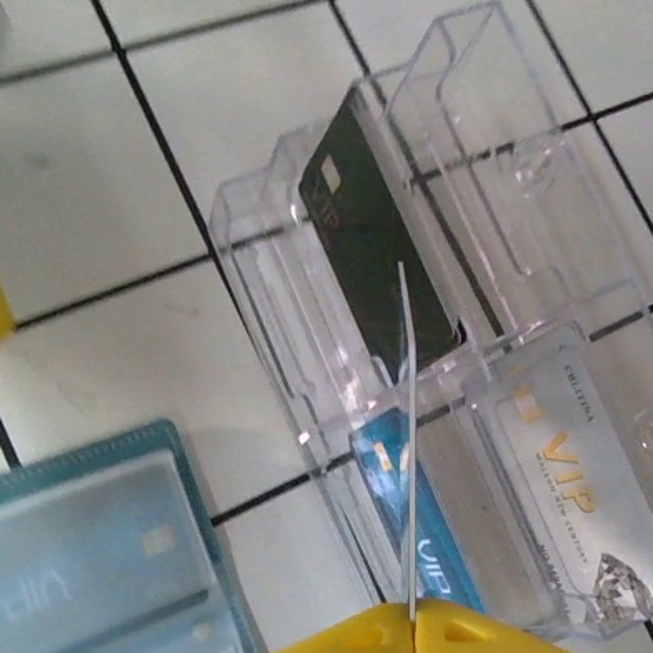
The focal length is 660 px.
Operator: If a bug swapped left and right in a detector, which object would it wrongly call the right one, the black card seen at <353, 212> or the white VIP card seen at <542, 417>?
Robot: the black card
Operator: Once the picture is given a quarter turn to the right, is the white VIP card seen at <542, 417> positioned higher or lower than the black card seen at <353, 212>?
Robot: lower
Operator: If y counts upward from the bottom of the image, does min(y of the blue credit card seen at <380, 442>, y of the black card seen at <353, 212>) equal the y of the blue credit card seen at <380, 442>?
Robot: yes
